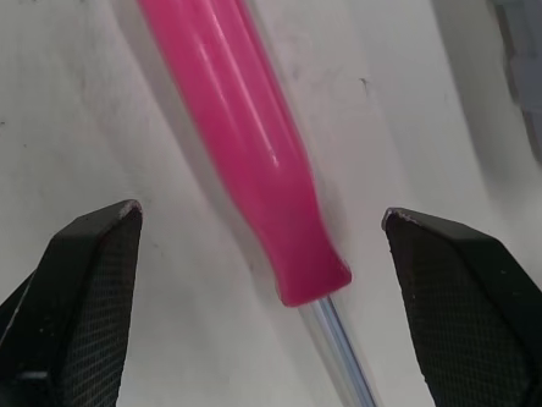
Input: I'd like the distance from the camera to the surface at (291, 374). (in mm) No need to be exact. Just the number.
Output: 128
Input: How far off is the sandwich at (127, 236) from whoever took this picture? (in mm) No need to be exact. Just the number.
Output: Not visible.
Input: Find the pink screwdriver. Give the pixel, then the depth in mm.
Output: (230, 95), 93 mm
